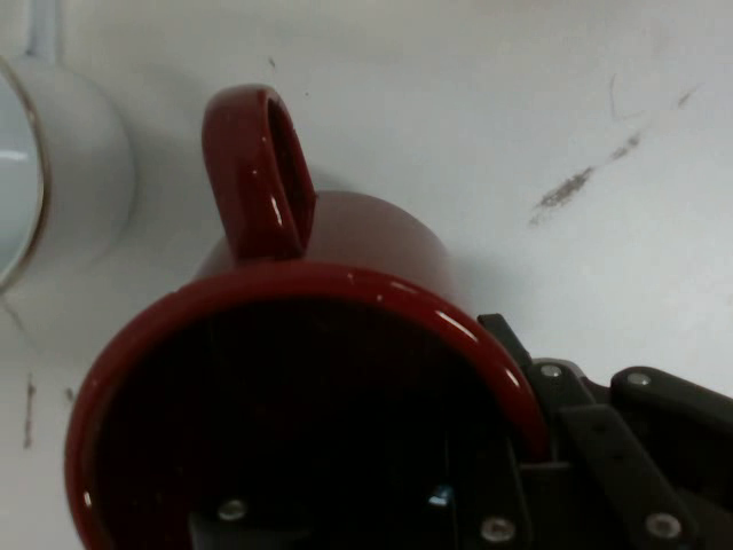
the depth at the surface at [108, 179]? 22.4 centimetres
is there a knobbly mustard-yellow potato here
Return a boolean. false
